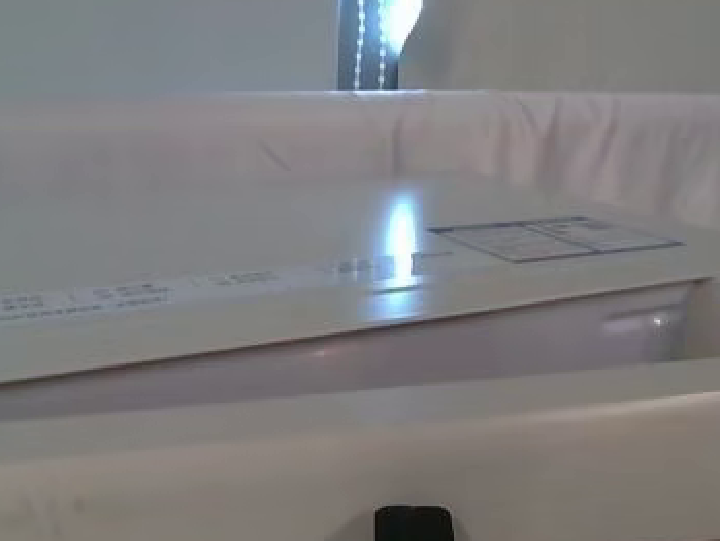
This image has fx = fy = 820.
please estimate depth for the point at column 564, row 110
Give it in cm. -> In camera coordinates, the point at column 564, row 110 has a depth of 64.6 cm.
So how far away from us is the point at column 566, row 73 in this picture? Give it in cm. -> From the look of it, the point at column 566, row 73 is 88.0 cm from the camera.
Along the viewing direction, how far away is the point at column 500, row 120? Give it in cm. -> The camera is separated from the point at column 500, row 120 by 61.6 cm.
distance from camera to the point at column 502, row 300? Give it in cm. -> The range from the camera to the point at column 502, row 300 is 26.1 cm.
